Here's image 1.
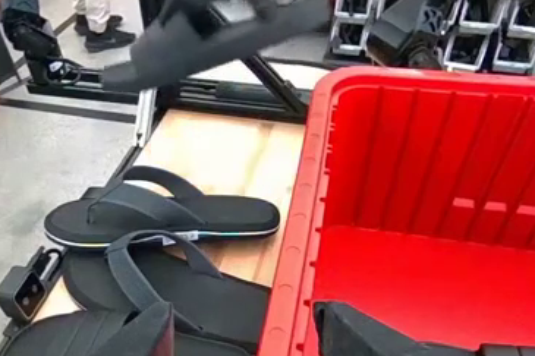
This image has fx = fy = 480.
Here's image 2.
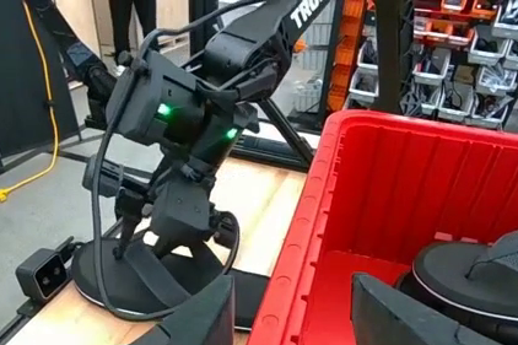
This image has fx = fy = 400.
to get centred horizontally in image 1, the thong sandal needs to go right.
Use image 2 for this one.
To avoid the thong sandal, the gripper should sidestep left.
